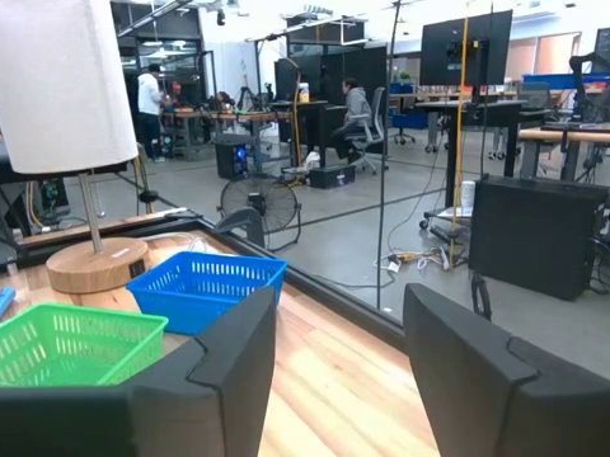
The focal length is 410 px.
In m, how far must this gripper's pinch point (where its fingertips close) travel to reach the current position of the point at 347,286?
2.351

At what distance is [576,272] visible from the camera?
6.694 ft

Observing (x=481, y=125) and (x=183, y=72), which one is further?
(x=183, y=72)

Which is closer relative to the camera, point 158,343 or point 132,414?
point 132,414

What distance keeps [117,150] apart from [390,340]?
411 mm

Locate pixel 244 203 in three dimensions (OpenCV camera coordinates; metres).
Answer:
(-0.444, -0.182, 3.035)

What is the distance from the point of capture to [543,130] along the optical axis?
7.828 feet

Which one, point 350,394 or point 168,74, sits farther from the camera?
point 168,74

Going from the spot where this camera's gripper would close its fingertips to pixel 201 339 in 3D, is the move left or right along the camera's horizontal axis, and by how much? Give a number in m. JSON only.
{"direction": "left", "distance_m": 0.028}

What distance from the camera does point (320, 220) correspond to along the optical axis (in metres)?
3.660

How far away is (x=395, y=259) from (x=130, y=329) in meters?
2.478

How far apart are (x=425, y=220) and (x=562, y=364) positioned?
338.7 centimetres

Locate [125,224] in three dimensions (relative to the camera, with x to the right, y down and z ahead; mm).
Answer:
(-339, -8, 773)

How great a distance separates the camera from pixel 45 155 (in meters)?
0.491

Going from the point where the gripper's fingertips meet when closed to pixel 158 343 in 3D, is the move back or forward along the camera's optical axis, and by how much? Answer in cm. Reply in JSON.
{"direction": "forward", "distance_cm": 26.4}

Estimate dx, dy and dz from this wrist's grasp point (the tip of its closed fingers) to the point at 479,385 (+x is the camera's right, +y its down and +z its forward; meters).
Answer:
(0.020, 0.008, -0.039)

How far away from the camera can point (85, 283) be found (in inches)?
21.67

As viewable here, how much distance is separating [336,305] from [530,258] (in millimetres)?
2065

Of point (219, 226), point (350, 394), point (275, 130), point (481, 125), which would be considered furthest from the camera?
point (275, 130)

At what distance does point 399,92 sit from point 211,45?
2.348m

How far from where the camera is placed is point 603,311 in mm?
1985

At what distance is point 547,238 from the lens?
6.892ft

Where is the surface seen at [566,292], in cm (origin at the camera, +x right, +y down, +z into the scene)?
(134.2, 33.0, 209.4)

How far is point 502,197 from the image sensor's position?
2.223m

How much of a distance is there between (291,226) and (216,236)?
264.1cm

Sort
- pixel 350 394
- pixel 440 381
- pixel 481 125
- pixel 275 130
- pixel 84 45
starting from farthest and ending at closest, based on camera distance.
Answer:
1. pixel 275 130
2. pixel 481 125
3. pixel 84 45
4. pixel 350 394
5. pixel 440 381

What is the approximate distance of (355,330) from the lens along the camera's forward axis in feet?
1.474
